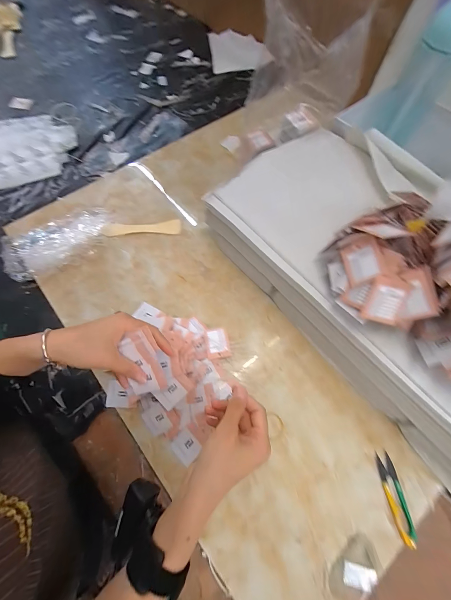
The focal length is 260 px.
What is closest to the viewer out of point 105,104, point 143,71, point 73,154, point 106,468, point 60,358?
point 60,358

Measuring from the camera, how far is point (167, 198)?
1.861 feet

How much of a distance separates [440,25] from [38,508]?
0.85 meters

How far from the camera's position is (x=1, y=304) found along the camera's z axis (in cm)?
46.0

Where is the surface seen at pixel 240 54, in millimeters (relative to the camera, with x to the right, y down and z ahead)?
(45, -739, 776)

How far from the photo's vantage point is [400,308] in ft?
0.93

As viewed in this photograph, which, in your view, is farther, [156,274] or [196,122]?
[196,122]

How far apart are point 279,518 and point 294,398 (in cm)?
15.3

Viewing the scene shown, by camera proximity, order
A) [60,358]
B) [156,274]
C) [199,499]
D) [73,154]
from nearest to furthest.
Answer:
[199,499] < [60,358] < [156,274] < [73,154]

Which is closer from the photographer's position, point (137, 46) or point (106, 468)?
point (106, 468)

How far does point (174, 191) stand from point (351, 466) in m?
0.60

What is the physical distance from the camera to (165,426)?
369 mm

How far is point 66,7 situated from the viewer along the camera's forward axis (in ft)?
3.52

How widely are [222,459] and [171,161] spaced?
60.1 centimetres

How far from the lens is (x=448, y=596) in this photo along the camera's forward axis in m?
0.33

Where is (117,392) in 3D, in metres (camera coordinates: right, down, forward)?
(-0.165, 0.142, 0.393)

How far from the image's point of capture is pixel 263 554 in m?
0.33

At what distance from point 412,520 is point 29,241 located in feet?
2.31

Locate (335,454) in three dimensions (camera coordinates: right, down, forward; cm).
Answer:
(15.8, 22.1, 36.9)

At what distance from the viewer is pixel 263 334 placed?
0.43 metres

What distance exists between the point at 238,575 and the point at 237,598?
0.02 meters

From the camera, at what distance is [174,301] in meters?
0.46

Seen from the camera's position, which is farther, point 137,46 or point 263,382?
point 137,46
